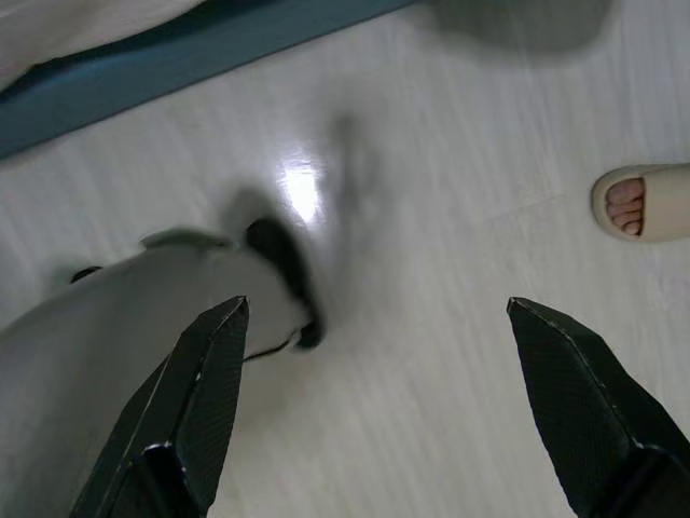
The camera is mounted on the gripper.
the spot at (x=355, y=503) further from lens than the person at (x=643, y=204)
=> Yes
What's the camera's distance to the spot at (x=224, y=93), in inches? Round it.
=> 22in
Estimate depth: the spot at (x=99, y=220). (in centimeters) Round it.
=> 57cm
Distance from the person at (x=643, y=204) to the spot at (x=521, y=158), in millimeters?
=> 166mm
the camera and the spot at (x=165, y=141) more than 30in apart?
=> No
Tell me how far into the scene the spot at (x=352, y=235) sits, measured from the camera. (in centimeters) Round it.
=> 60cm
